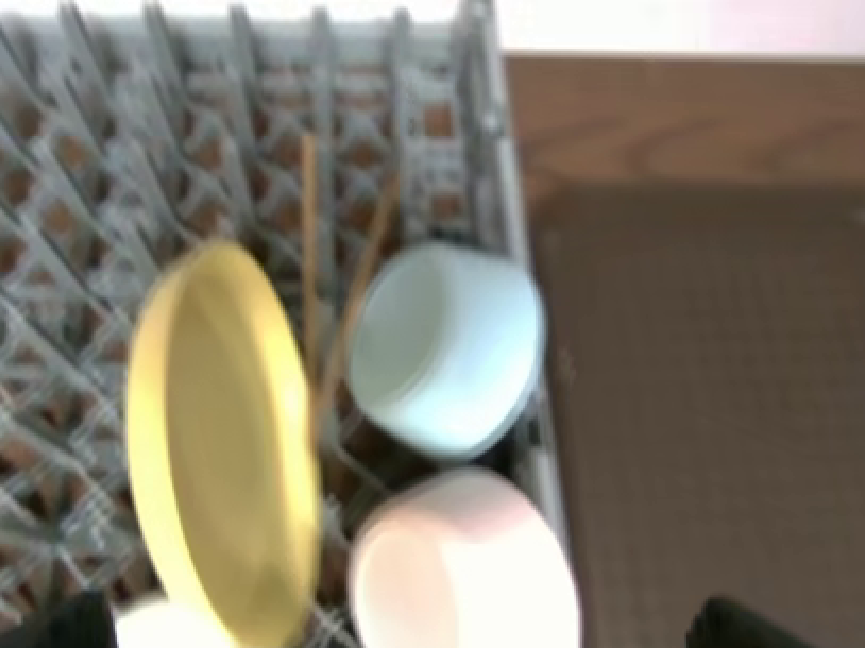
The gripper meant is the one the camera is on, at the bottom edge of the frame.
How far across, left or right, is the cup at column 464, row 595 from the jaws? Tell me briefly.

2.5 cm right, roughly.

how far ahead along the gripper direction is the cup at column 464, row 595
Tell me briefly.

Still 14.8 cm.

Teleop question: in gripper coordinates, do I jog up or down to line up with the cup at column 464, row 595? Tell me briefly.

It's down in the gripper's frame.

